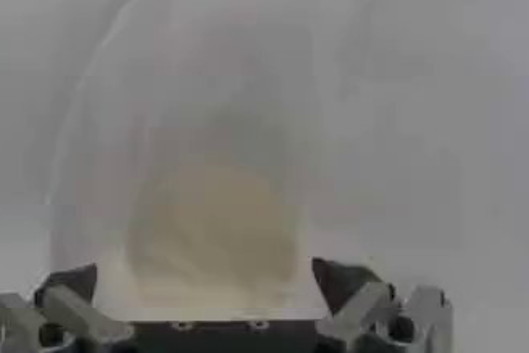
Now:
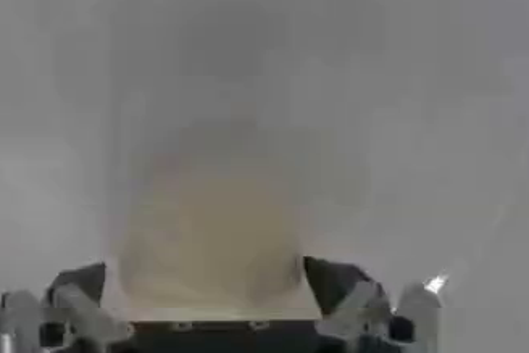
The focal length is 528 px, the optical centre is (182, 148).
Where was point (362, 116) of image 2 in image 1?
[514, 290]
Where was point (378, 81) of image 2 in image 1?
out of view
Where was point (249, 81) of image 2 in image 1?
[419, 251]
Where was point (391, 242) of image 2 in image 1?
out of view
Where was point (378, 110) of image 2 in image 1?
[528, 285]
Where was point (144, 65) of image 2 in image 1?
[333, 231]
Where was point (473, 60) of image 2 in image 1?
out of view
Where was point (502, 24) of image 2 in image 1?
out of view
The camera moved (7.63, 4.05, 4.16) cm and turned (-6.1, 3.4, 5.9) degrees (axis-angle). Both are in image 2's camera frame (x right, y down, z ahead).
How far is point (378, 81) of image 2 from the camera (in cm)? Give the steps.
Match in image 1: out of view, so can't triangulate
Depth ≈ 23.6 cm
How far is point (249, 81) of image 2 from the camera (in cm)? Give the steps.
Match in image 1: (419, 251)
Lens distortion: small
With the camera's turn undone = (419, 251) rotated by (6.1, -3.4, -5.9) degrees = (386, 170)
Parallax in x = 386 − 249 = 137 px
Pixels from centre = 386 − 182 = 204 px
Depth = (focal length × move right − pixels from centre × move ahead) / parallax = (528 × 7.63 − 204 × 4.16) / 137 = (4028.64 − 848.64) / 137 = 3180 / 137 = 23.2 cm
